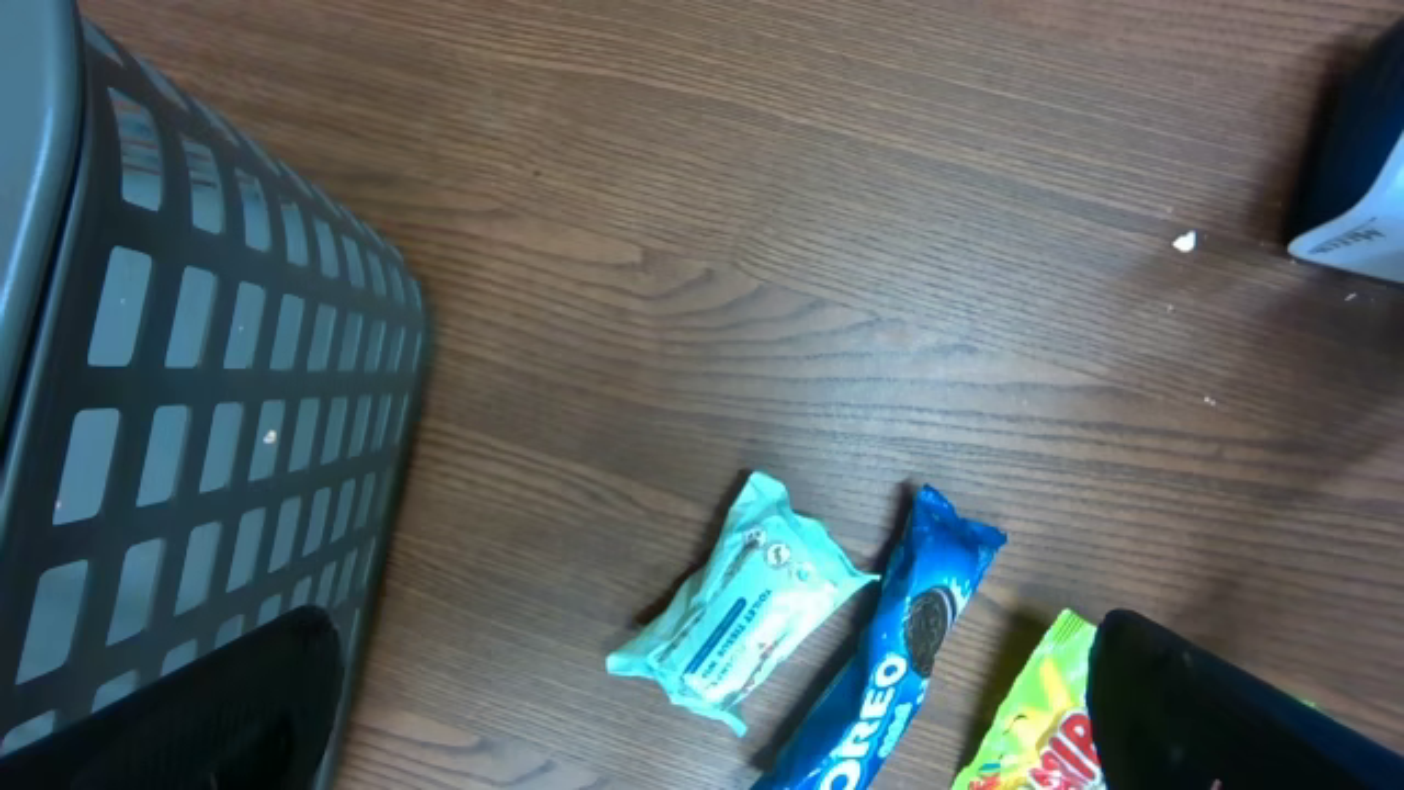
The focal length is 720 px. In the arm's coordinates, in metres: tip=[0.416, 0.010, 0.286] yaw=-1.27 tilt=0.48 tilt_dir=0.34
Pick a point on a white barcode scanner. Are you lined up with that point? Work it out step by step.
White barcode scanner: at (1348, 211)
Going straight down, the gripper lands at: (715, 470)
Error right in the picture ~ 0.290 m
Error up in the picture ~ 0.128 m
Picture right, in the arm's axes = (cos(yaw), sin(yaw)) = (cos(-1.27), sin(-1.27)) = (0.296, -0.955)
Picture up, in the arm's axes = (-sin(yaw), cos(yaw)) = (0.955, 0.296)
Move = error right * picture right + error up * picture up = 0.290 * (0.296, -0.955) + 0.128 * (0.955, 0.296) = (0.208, -0.239) m
Goal = tip + move = (0.416, 0.010) + (0.208, -0.239) = (0.624, -0.229) m
Length of the move = sqrt(0.208**2 + (-0.239)**2) = 0.317 m
Lined up (within 0.02 m)? 0.317 >= 0.02, so no
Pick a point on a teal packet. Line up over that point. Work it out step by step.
Teal packet: at (777, 578)
Going straight down, the gripper lands at: (715, 470)
Error right in the picture ~ 0.031 m
Error up in the picture ~ -0.051 m
Picture right, in the arm's axes = (cos(yaw), sin(yaw)) = (cos(-1.27), sin(-1.27)) = (0.296, -0.955)
Picture up, in the arm's axes = (-sin(yaw), cos(yaw)) = (0.955, 0.296)
Move = error right * picture right + error up * picture up = 0.031 * (0.296, -0.955) + (-0.051) * (0.955, 0.296) = (-0.040, -0.045) m
Goal = tip + move = (0.416, 0.010) + (-0.040, -0.045) = (0.376, -0.035) m
Length of the move = sqrt((-0.040)**2 + (-0.045)**2) = 0.060 m
Already lined up (within 0.02 m)? 0.060 >= 0.02, so no
